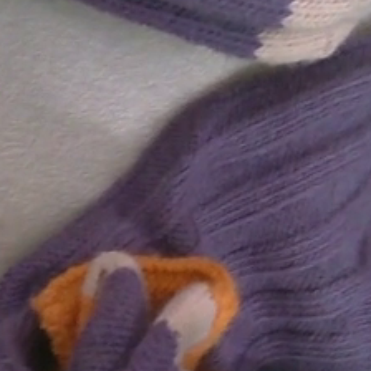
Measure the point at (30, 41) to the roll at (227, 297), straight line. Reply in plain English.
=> approx 53 mm
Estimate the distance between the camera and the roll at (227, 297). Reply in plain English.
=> 111 mm or so.
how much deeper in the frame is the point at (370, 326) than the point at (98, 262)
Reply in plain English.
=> 25 mm.
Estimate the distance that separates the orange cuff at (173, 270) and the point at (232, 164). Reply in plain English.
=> My estimate is 23 mm.
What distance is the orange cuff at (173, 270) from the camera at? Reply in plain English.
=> I'd estimate 109 mm.
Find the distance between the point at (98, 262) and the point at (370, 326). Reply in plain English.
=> That's roughly 57 mm.
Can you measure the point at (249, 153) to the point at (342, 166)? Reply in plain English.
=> That's roughly 19 mm.
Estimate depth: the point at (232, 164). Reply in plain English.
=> Maybe 120 mm.
